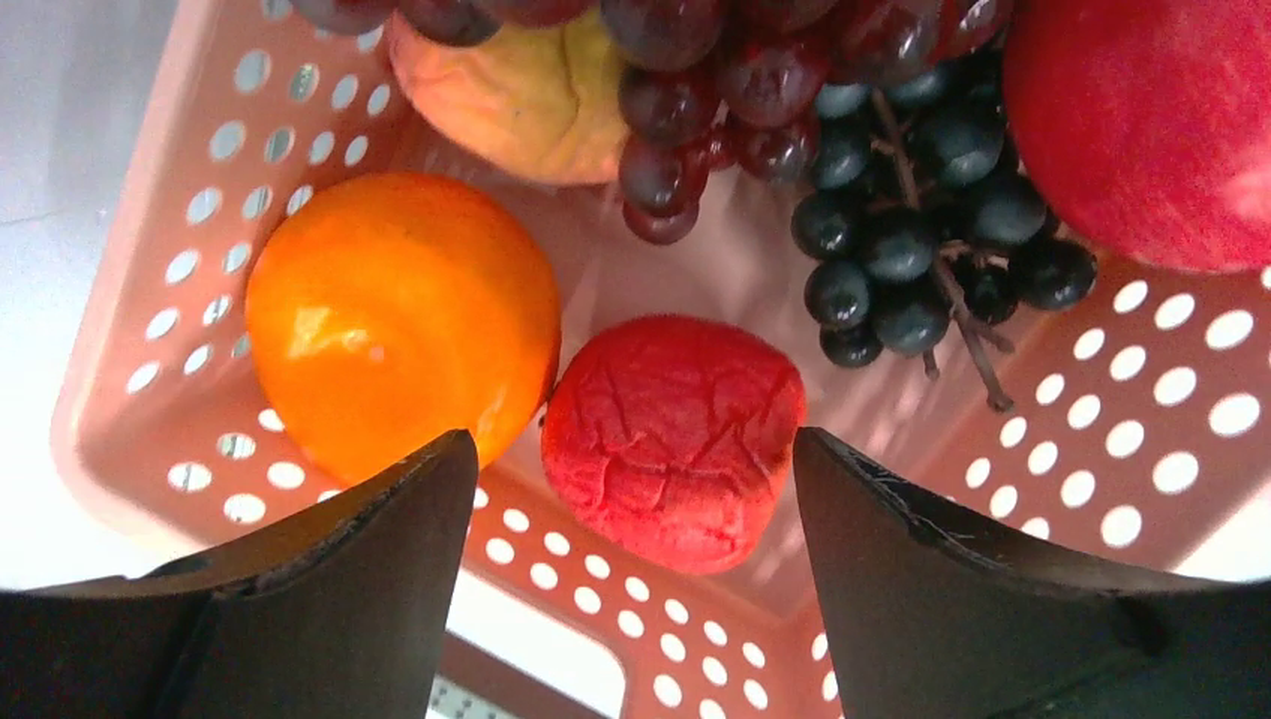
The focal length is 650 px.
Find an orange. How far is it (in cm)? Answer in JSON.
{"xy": [403, 298], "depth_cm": 13.6}
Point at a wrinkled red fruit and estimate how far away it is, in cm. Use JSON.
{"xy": [676, 408], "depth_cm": 14.8}
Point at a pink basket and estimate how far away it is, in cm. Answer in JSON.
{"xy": [1123, 463], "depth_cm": 14.0}
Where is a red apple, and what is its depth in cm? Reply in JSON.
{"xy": [1136, 81], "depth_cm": 10.5}
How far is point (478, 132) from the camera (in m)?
0.139
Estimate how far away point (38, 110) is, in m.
0.170
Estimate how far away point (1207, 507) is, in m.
0.121
